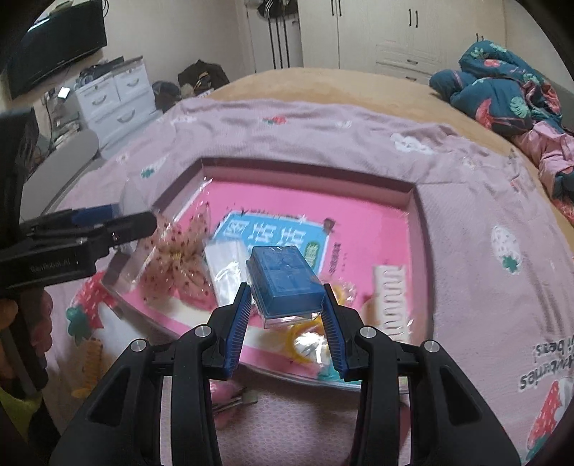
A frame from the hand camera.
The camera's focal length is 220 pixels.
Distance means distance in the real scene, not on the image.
Pixel column 231, row 398 and pixel column 283, row 55 sit about 132.4 in from each other.
Relative to the camera, pixel column 244, row 422 sits at a depth of 4.7 in.
distance from pixel column 293, row 131 to pixel column 271, row 176 is roughly 6.0 in
Given pixel column 161, row 105 and pixel column 271, row 176, the farther one from the lens is pixel column 161, row 105.
